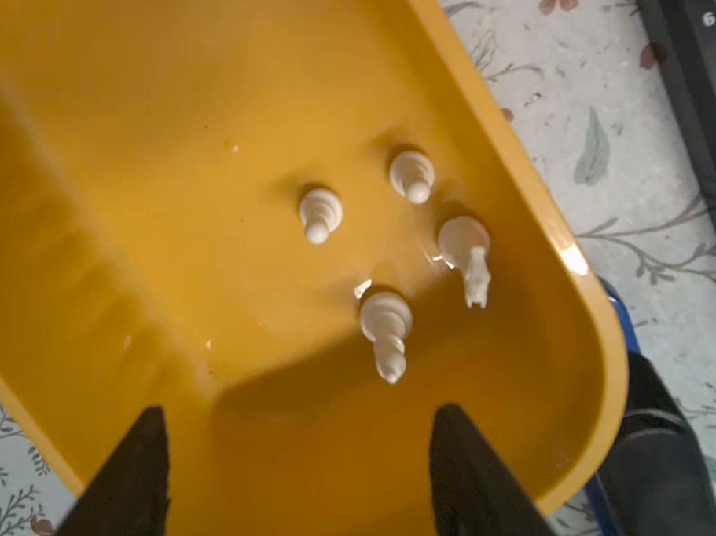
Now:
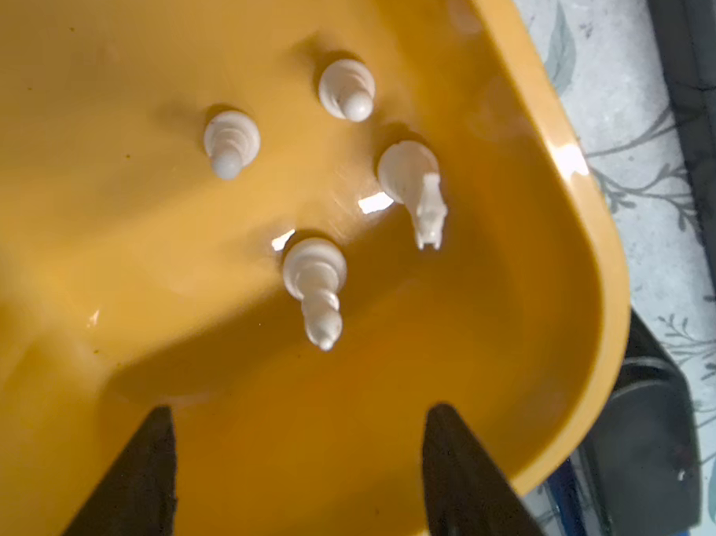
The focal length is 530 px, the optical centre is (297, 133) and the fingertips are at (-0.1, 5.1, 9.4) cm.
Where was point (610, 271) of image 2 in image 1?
[608, 335]
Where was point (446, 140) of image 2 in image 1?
[493, 216]
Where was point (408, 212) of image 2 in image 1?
[461, 276]
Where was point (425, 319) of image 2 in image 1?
[477, 365]
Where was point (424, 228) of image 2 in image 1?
[471, 290]
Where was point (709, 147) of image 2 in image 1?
out of view
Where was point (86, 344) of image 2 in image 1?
[204, 366]
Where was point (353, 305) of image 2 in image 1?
[417, 349]
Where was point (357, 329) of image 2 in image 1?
[420, 370]
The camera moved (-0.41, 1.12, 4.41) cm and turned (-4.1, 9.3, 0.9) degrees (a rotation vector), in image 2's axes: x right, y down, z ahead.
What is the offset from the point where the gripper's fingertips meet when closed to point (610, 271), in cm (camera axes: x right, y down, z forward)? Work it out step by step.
Match in image 1: (608, 335)
Lens distortion: small
With the camera's turn undone = (608, 335) rotated by (4.1, -9.3, -0.9) degrees = (499, 276)
Parallax in x = 499 - 610 = -111 px
Pixels from centre = 499 - 297 = 202 px
Depth = (focal length * move right - pixels from centre * move ahead) / parallax = (530 * (-0.41) - 202 * 4.41) / (-111) = (-217.3 - 890.82) / (-111) = -1108.12 / (-111) = 10.0 cm
Right of the camera: about 5.9 cm
Down from the camera: about 2.4 cm
From the fingertips = (right, down, depth) - fingertips = (5.9, 2.4, 10.0) - (-0.1, 5.1, 9.4) = (6.0, -2.7, 0.6) cm
Between the fingers? no
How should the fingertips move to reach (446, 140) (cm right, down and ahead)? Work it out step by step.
Match in image 1: (493, 216)
Lens distortion: small
With the camera's turn undone = (493, 216) rotated by (4.1, -9.3, -0.9) degrees = (400, 172)
Parallax in x = 400 - 446 = -46 px
Pixels from centre = 400 - 297 = 103 px
Depth = (focal length * move right - pixels from centre * move ahead) / parallax = (530 * (-0.41) - 103 * 4.41) / (-46) = (-217.3 - 454.23) / (-46) = -671.53 / (-46) = 14.6 cm
Right of the camera = (x - centre x) * depth / focal length = (446 - 297) * 14.6 / 530 = 4.1 cm
Down from the camera = (y - centre y) * depth / focal length = (140 - 133) * 14.6 / 530 = 0.2 cm
From the fingertips = (right, down, depth) - fingertips = (4.1, 0.2, 14.6) - (-0.1, 5.1, 9.4) = (4.2, -4.9, 5.2) cm
Between the fingers? no
